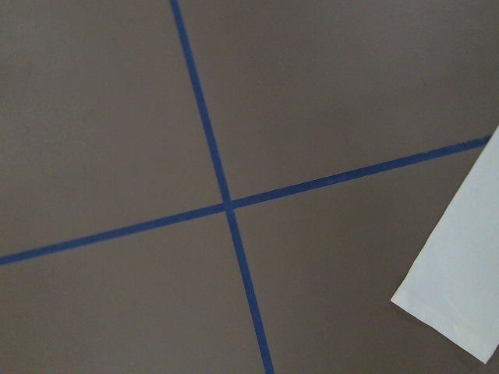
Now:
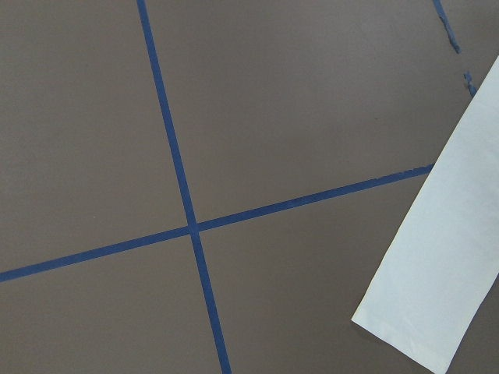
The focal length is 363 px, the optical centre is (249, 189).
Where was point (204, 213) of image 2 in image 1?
[239, 190]
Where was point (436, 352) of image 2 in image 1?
[480, 336]
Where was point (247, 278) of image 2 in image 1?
[284, 256]
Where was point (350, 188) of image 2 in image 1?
[396, 164]
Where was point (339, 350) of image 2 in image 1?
[377, 330]
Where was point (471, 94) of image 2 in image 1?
out of view
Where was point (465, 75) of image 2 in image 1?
out of view
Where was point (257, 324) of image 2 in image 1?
[294, 302]
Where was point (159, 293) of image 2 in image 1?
[195, 269]
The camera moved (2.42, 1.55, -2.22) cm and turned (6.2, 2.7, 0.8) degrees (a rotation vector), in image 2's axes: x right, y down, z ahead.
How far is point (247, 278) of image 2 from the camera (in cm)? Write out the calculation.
Same point in image 1: (284, 256)
Lens distortion: small
Corrected for the turn = (284, 256) rotated by (-6.2, -2.7, -0.8) degrees = (269, 297)
Disparity in x = 269 − 247 = 22 px
Pixels from centre = 269 − 249 = 20 px
Depth = (focal length × move right − pixels from centre × move ahead) / disparity = (363 × 2.42 − 20 × (-2.22)) / 22 = (878.46 − (-44.4)) / 22 = 922.86 / 22 = 41.9 cm
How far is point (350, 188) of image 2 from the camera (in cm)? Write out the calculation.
Same point in image 1: (396, 164)
Lens distortion: small
Corrected for the turn = (396, 164) rotated by (-6.2, -2.7, -0.8) degrees = (376, 202)
Disparity in x = 376 − 350 = 26 px
Pixels from centre = 376 − 249 = 127 px
Depth = (focal length × move right − pixels from centre × move ahead) / disparity = (363 × 2.42 − 127 × (-2.22)) / 26 = (878.46 − (-281.94)) / 26 = 1160.4 / 26 = 44.6 cm
